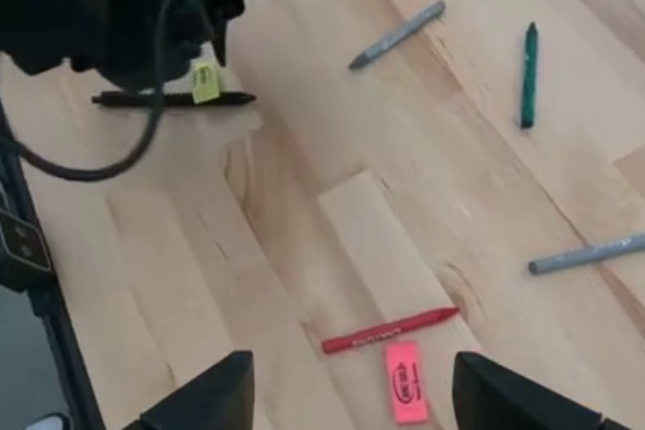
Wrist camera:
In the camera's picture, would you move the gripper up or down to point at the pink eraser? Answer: Down
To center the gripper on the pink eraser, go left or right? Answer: Right
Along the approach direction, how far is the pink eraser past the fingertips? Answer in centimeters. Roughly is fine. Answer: Around 18 centimeters
